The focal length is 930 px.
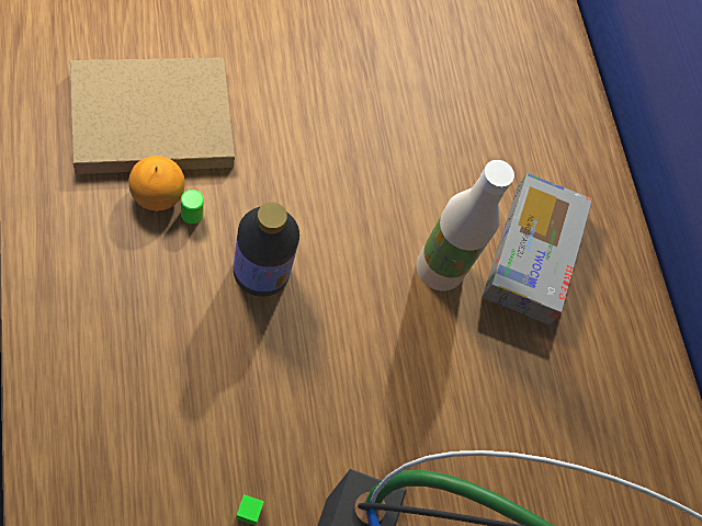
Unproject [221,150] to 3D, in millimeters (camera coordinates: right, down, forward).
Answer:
(-154, -133, 1106)

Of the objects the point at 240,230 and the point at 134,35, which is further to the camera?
the point at 134,35

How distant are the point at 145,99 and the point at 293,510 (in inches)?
20.15

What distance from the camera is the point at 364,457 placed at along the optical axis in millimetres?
1011

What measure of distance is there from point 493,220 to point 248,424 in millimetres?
340

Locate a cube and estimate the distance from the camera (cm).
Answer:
(249, 510), 94.7 cm

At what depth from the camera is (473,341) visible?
3.569ft

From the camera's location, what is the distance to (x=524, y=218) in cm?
111.9

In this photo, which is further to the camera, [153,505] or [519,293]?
[519,293]

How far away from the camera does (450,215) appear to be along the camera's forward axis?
3.227 feet

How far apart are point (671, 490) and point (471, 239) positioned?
374 millimetres

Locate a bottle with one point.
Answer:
(464, 229)

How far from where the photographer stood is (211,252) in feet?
3.54

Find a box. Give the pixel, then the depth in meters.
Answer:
(538, 249), 1.105 meters

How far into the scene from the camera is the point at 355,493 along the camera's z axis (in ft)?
2.74

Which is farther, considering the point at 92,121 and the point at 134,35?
the point at 134,35

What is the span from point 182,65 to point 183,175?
160 mm

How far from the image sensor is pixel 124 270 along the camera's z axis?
1053 millimetres

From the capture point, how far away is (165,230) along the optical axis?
3.547ft

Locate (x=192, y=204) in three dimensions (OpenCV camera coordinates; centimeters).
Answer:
(-18.0, -6.7, 105.8)
